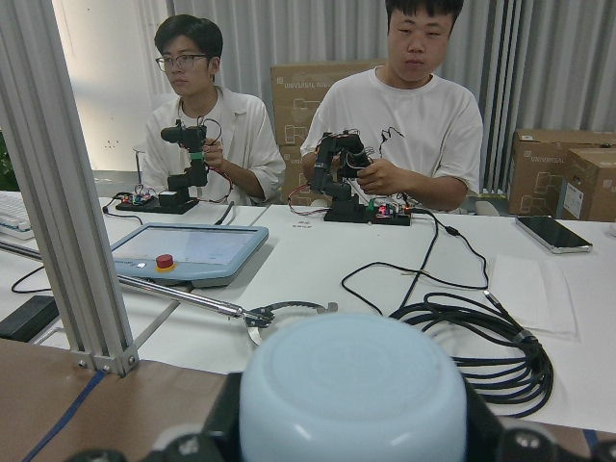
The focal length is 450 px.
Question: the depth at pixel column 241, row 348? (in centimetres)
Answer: 63.3 cm

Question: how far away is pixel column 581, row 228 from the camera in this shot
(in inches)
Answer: 37.4 in

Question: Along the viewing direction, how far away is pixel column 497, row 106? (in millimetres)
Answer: 3014 mm

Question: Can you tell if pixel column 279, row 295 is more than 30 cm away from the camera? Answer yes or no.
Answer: yes

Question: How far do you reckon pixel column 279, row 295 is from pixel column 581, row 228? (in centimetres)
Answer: 66.8 cm

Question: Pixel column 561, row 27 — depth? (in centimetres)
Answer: 278.1 cm

